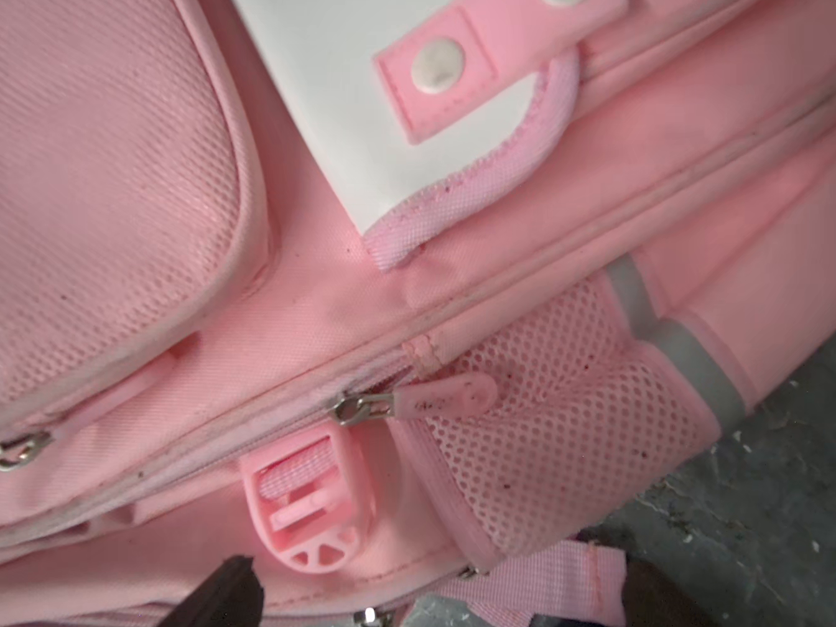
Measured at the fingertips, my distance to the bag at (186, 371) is 8.4 cm.
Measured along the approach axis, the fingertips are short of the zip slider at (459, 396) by 3.9 cm.
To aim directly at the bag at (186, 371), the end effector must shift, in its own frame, up.
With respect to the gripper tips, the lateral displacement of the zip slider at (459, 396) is 0.6 cm right.
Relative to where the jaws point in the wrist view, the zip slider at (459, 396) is 1.9 cm up.
